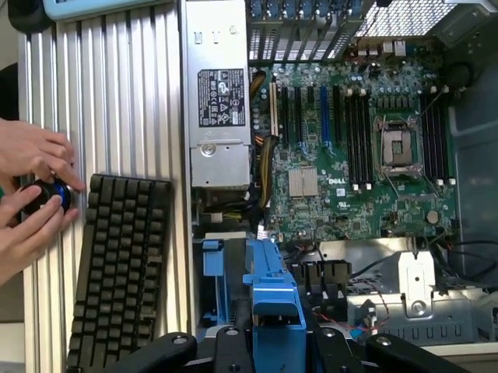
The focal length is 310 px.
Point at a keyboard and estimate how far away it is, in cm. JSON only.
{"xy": [123, 246], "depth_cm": 46.3}
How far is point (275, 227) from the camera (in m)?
0.479
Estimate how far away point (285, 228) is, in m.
0.479
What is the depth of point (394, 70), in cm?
49.6
